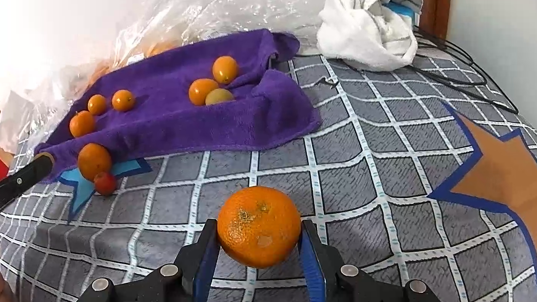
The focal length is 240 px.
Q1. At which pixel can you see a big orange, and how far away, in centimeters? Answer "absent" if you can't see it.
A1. 259,227, 10.1 cm

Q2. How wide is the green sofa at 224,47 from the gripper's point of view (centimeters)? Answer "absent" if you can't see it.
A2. absent

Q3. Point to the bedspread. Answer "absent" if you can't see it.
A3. 388,151

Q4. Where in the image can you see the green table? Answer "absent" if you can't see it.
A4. absent

